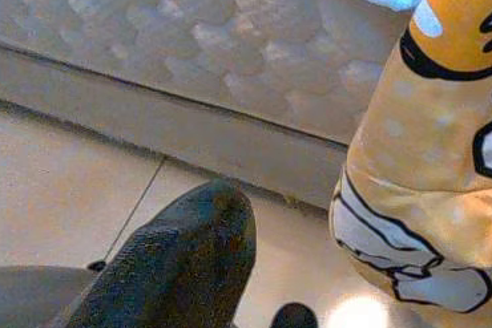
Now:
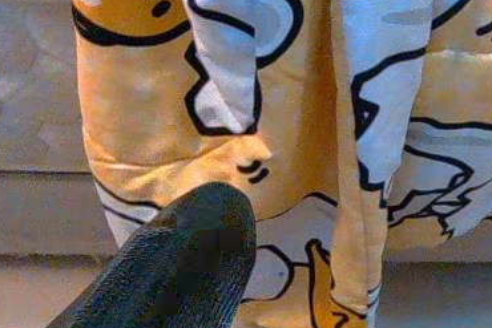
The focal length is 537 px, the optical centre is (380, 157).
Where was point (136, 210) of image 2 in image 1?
[378, 222]
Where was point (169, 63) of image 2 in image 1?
[476, 98]
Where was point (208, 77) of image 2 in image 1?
out of view
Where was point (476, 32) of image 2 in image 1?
out of view
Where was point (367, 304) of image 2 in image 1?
out of view
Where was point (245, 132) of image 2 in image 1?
out of view
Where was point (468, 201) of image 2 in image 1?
out of view
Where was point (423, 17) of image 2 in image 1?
out of view
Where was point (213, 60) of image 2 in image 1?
out of view
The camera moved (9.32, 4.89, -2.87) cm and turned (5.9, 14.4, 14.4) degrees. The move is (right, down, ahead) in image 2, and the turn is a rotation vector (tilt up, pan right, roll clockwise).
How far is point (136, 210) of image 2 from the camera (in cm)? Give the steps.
In image 1: (378, 222)
Lens distortion: small
With the camera's turn undone = (378, 222) rotated by (-5.9, -14.4, -14.4) degrees = (265, 297)
Parallax in x = 265 − 136 = 129 px
Pixels from centre = 265 − 380 = -115 px
Depth = (focal length × move right − pixels from centre × move ahead) / parallax = (537 × 9.32 − (-115) × (-2.87)) / 129 = (5004.84 − 330.05) / 129 = 4674.79 / 129 = 36.2 cm
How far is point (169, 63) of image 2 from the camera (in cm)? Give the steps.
In image 1: (476, 98)
Lens distortion: small
With the camera's turn undone = (476, 98) rotated by (-5.9, -14.4, -14.4) degrees = (331, 149)
Parallax in x = 331 − 169 = 162 px
Pixels from centre = 331 − 380 = -49 px
Depth = (focal length × move right − pixels from centre × move ahead) / parallax = (537 × 9.32 − (-49) × (-2.87)) / 162 = (5004.84 − 140.63) / 162 = 4864.21 / 162 = 30.0 cm
